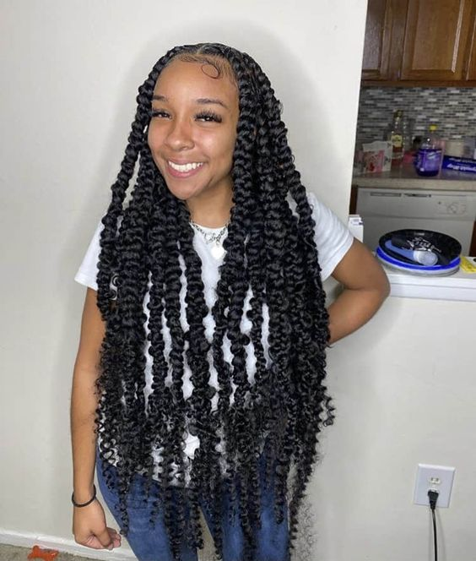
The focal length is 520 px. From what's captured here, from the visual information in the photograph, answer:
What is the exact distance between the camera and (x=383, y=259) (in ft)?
3.48

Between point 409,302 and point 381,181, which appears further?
point 381,181

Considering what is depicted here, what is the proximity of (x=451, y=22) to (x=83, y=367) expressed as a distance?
2474mm

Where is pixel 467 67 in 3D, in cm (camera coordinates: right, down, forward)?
(113, -105, 254)

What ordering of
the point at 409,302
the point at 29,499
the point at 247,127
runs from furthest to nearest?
the point at 29,499
the point at 409,302
the point at 247,127

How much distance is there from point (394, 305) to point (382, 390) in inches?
8.2

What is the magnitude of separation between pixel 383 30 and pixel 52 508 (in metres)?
2.51

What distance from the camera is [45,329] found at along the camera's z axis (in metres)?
1.20

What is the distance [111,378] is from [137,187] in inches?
12.7

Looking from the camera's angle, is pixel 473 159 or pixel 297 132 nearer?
pixel 297 132

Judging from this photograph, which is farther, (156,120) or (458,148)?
(458,148)

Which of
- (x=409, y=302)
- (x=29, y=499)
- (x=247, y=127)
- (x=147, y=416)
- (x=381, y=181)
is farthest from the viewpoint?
(x=381, y=181)

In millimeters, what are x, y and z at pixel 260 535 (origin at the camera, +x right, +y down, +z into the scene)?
(43, 494, 1005)

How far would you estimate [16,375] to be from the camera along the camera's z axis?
1.26 metres

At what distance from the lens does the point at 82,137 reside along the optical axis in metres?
1.00

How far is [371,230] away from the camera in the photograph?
2.59m

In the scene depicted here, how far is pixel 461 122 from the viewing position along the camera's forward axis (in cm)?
283

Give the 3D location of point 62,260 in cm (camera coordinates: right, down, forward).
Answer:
(-38, -4, 112)

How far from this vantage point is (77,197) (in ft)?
3.47

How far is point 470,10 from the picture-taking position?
2443mm

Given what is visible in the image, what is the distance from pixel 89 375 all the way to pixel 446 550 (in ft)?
3.26

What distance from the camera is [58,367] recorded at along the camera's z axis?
124 centimetres

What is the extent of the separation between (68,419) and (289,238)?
31.7 inches
